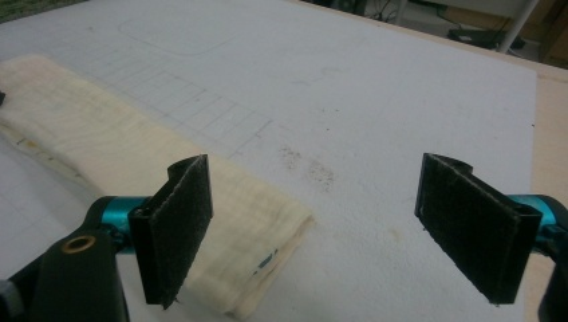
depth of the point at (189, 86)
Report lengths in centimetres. 28.3 centimetres
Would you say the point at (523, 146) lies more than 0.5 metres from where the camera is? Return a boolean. false
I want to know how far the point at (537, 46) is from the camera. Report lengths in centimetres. 189.7 centimetres
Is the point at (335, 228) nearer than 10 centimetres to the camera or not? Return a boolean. false
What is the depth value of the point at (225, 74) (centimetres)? 30.2 centimetres
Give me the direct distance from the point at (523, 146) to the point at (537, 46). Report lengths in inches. 91.8 inches
